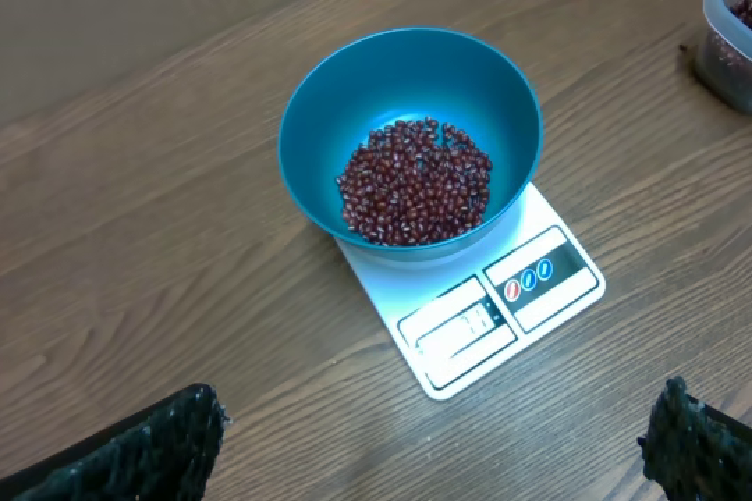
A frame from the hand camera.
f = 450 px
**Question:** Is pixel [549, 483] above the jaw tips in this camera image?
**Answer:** no

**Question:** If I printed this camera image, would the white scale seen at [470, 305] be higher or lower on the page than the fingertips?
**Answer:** higher

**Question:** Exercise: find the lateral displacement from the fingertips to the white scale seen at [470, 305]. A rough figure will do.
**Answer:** right 20 mm

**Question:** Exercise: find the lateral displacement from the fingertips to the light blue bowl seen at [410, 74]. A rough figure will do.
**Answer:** left 24 mm

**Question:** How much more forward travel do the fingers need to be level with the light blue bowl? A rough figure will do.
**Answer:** 294 mm

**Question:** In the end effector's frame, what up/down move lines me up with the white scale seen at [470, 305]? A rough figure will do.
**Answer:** down 105 mm

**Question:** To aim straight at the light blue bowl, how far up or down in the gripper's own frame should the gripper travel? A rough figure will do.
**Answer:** up 42 mm

